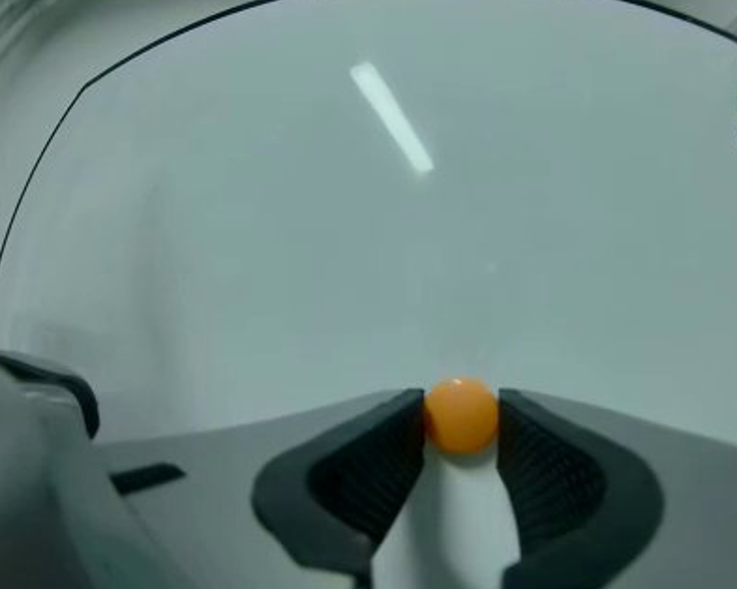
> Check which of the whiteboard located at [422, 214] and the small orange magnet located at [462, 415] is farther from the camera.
whiteboard
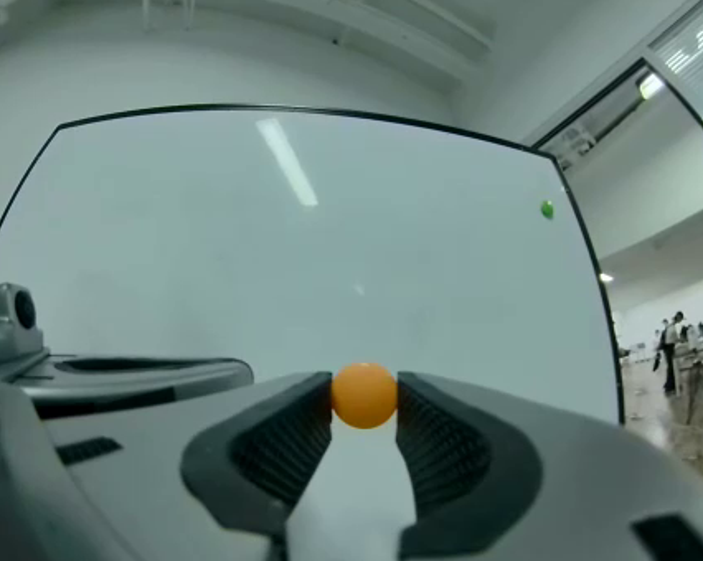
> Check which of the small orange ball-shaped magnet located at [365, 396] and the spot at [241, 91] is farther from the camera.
spot at [241, 91]
